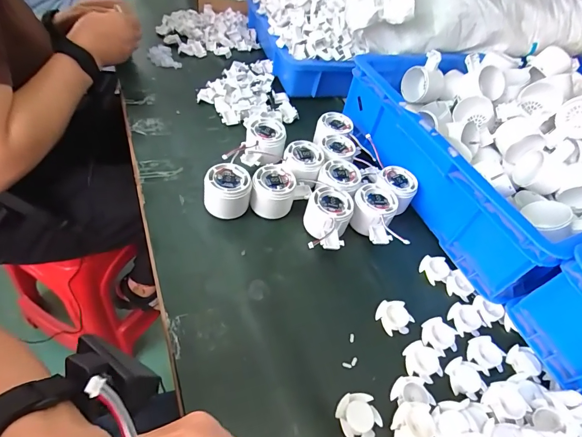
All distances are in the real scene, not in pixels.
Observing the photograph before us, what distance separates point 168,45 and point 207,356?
635 millimetres

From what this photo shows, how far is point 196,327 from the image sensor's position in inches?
14.76

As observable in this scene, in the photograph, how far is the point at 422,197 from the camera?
0.53m

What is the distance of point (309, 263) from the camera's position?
456 mm

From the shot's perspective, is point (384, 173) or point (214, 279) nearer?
point (214, 279)

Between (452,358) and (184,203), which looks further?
(184,203)

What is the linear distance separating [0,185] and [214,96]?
339mm

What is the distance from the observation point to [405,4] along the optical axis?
0.61 m

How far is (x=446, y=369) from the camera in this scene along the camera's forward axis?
393 millimetres

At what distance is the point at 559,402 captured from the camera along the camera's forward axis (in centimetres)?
35.4

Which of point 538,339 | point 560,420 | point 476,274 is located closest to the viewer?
point 560,420

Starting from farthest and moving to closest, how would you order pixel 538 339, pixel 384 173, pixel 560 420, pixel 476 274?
pixel 384 173
pixel 476 274
pixel 538 339
pixel 560 420

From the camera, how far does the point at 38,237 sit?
62.3 centimetres

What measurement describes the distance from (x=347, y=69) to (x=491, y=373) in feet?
1.73

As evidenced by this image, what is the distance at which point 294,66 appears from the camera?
63.1cm

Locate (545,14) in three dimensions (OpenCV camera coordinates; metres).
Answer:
(0.463, -0.370, 0.658)

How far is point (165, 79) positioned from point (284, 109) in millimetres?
226

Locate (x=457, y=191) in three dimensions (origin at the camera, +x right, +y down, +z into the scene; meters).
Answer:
(0.213, -0.035, 0.463)

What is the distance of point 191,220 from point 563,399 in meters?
0.45

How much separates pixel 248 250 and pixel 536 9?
2.230ft

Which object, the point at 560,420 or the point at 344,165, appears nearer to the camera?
the point at 560,420

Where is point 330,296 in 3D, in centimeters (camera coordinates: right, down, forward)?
(4.7, 9.3, 43.2)

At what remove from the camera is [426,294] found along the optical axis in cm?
46.5
